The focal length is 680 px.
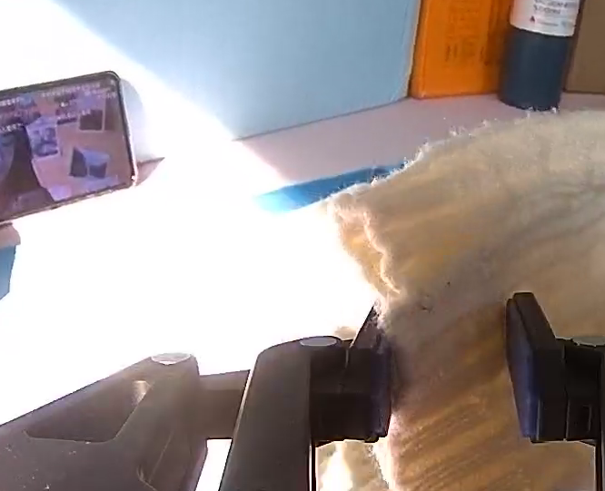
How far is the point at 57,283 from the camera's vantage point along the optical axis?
32.4cm

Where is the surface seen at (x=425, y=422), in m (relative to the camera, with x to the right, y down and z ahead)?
(0.023, 0.035, 0.129)

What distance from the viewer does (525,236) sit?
148 mm

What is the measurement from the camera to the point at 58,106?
382 mm

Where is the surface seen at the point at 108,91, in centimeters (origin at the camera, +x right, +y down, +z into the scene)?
(-12.3, -9.0, 40.2)

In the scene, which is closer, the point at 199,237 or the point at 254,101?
the point at 199,237

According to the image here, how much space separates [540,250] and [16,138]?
0.317m

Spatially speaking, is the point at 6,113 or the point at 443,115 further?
the point at 443,115

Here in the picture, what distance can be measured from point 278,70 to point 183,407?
43.7 cm

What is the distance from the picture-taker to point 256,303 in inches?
12.61

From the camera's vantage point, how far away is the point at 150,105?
0.441m

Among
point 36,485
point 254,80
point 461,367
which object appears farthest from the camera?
point 254,80

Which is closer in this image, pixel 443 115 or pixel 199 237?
pixel 199 237

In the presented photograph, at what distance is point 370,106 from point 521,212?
45.6cm

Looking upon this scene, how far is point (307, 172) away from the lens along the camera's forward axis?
1.525 feet

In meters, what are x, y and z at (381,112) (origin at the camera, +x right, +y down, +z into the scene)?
(0.069, -0.116, 0.583)

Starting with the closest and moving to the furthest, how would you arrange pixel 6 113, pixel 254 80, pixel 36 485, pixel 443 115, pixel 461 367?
pixel 36 485
pixel 461 367
pixel 6 113
pixel 254 80
pixel 443 115

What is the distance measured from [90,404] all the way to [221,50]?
1.315 ft

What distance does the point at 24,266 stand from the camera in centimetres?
33.2

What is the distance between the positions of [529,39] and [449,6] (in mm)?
83

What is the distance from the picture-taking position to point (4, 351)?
273 mm

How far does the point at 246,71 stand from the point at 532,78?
29.4cm

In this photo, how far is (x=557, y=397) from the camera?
0.094 m
